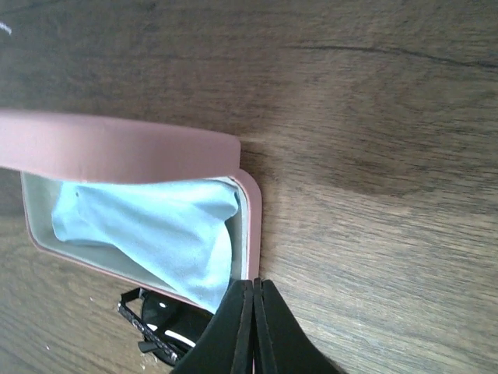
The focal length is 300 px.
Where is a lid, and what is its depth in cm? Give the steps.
Location: (68, 147)
Endpoints: (116, 182), (121, 119)
Size in pixels = sqrt((121 - 116)**2 + (182 - 119)**2) = 63 px
True size ~ 1.4 cm
Depth = focal length * true size / size in pixels = 300 * 1.4 / 63 = 6.7 cm
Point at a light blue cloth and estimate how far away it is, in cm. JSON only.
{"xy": [168, 226], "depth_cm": 15.4}
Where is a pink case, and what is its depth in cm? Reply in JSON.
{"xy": [52, 147], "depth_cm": 6.6}
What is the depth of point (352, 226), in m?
0.12
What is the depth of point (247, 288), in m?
0.09
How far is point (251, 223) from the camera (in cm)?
13.0
